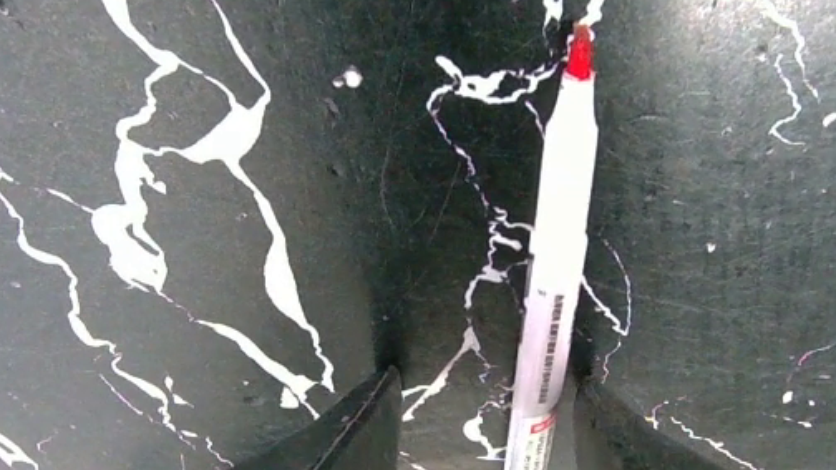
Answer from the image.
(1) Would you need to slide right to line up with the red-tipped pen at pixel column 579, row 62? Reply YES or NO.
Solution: YES
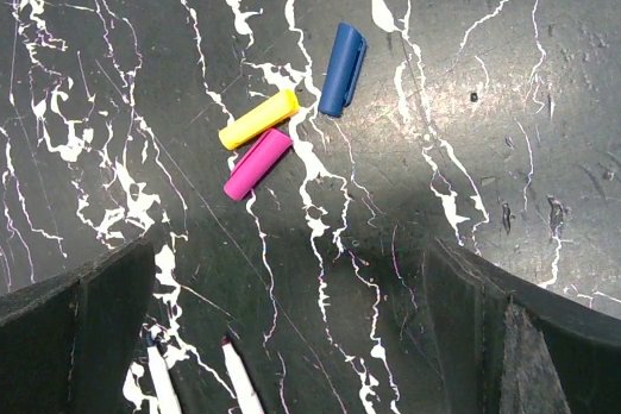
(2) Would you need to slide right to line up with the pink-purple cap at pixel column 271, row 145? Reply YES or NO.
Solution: NO
